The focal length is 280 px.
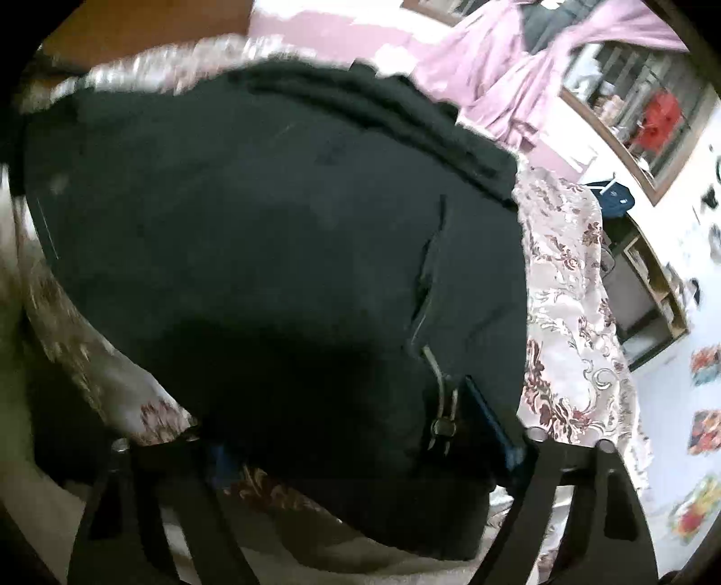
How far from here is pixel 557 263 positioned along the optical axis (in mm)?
596

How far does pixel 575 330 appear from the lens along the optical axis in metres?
0.36

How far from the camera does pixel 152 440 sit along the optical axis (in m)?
0.18

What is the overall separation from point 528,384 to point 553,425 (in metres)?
0.06

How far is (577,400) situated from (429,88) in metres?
1.40

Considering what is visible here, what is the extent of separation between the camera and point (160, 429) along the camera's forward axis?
0.19 metres

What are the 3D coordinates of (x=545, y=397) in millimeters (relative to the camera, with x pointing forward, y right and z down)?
(252, 205, 103)

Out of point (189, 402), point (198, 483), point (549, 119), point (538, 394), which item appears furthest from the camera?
point (549, 119)

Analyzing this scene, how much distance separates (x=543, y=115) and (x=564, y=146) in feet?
0.74

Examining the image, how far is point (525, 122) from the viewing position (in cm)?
91.9

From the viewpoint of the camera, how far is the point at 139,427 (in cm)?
18.0

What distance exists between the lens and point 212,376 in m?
0.10

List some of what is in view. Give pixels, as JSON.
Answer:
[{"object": "jacket", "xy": [270, 251]}]

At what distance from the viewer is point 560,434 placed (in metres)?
0.22

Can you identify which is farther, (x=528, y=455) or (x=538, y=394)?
(x=538, y=394)

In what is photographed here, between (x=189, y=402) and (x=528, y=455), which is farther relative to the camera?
(x=189, y=402)

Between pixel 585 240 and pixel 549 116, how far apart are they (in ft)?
2.35

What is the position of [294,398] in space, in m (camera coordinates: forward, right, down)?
(0.110, -0.029, 0.039)
